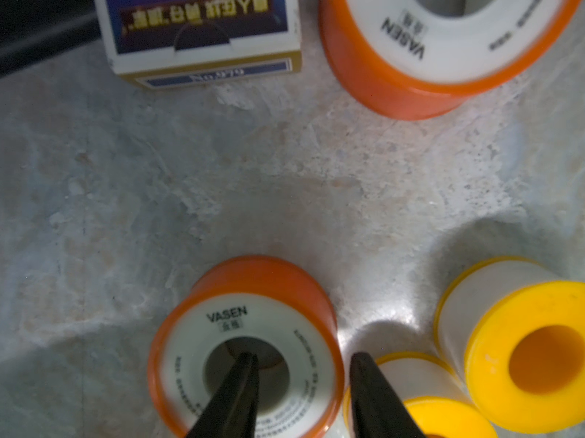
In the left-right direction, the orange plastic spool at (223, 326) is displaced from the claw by 2.7 centimetres to the left.
